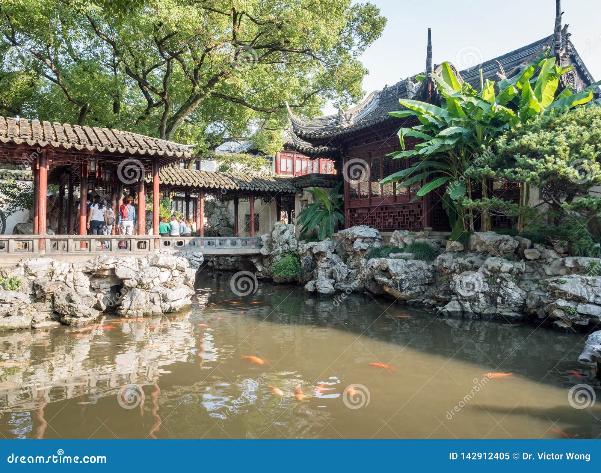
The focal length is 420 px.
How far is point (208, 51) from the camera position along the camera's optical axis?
43.7ft

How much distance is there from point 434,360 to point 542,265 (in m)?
4.22

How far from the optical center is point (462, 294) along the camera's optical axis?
8.65m

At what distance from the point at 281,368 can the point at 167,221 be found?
521 inches

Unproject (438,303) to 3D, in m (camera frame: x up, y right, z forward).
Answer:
(-1.54, 3.17, 9.64)

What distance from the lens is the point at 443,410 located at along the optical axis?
161 inches

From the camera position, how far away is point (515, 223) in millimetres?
10305

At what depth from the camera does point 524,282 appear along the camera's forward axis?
844cm

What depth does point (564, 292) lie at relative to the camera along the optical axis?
7.35 metres

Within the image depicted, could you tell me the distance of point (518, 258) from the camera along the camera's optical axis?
29.3ft

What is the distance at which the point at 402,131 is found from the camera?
31.9ft

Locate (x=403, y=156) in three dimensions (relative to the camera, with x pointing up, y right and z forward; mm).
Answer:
(1995, 2587, 10508)

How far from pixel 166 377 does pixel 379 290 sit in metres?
7.25

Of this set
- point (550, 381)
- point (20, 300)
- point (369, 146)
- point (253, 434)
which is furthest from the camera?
point (369, 146)

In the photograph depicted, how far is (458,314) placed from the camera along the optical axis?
28.5 feet

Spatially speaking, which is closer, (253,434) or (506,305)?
(253,434)

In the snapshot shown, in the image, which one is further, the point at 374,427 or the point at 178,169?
the point at 178,169

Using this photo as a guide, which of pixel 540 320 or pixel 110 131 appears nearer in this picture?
pixel 540 320

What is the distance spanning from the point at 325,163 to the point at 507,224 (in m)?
16.9

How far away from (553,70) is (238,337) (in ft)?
27.1

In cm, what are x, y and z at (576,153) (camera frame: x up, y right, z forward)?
(149, 492, 750)

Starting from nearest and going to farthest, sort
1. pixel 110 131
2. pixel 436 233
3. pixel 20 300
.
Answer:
pixel 20 300, pixel 110 131, pixel 436 233
